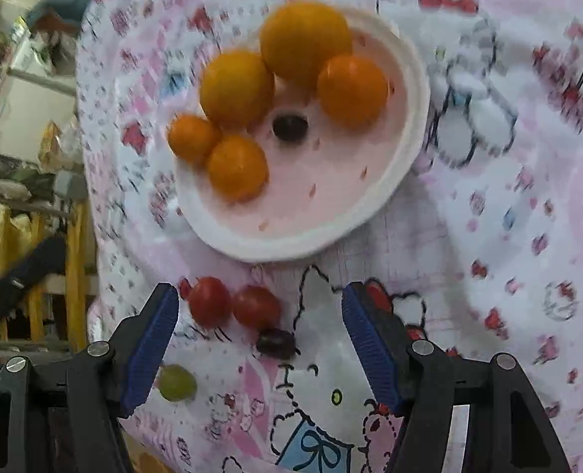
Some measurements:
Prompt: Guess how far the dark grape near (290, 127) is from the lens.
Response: approximately 19.7 cm

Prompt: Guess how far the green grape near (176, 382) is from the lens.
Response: approximately 21.4 cm

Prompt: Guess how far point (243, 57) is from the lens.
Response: approximately 18.4 cm

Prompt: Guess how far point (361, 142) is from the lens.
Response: approximately 18.0 cm

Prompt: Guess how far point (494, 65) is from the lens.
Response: approximately 12.7 cm

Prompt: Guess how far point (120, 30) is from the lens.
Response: approximately 34.8 cm

